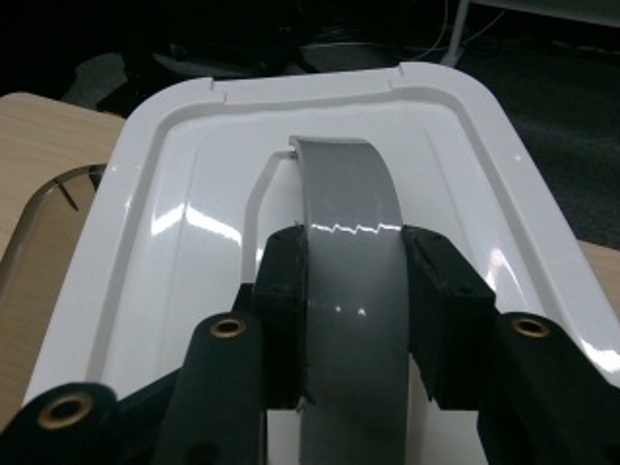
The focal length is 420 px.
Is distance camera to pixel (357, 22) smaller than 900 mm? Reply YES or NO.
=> NO
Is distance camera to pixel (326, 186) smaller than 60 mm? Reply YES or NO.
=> NO
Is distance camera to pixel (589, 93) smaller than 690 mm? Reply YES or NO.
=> NO
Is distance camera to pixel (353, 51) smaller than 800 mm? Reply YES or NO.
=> NO
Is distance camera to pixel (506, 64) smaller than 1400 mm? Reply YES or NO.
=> NO
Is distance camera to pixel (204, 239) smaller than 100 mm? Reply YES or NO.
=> NO
